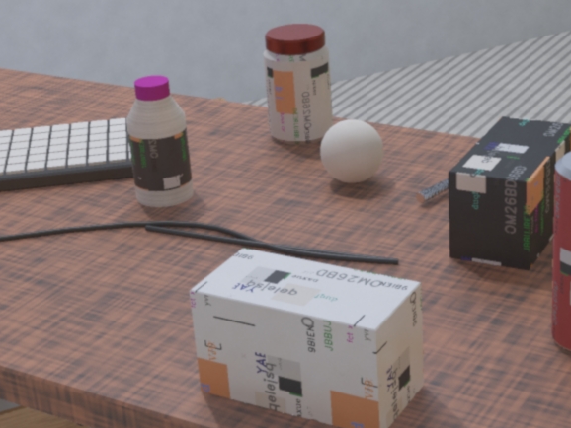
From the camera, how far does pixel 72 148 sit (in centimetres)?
123.0

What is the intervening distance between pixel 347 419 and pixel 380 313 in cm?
7.4

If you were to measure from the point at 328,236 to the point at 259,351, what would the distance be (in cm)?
25.9

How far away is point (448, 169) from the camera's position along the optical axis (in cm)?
116.4

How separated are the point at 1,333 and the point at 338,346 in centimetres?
29.4

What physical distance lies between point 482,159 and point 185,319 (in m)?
0.261

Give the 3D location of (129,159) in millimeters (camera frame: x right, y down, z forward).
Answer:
(-146, -51, 1198)

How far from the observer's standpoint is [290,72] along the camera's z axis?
120.8 centimetres

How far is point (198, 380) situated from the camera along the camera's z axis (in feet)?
2.839

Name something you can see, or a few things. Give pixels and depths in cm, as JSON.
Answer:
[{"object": "jar", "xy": [297, 83], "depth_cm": 121.2}, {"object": "box", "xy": [507, 192], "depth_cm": 95.5}]

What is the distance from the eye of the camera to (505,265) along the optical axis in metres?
0.982

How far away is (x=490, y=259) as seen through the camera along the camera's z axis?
98.6 cm

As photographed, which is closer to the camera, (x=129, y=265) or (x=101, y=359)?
(x=101, y=359)

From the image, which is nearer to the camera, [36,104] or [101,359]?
[101,359]

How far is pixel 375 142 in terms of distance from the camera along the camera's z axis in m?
1.125

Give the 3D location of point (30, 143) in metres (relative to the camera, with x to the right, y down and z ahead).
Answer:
(-0.251, -0.069, 1.258)

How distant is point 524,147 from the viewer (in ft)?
3.295

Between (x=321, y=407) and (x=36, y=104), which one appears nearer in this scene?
(x=321, y=407)
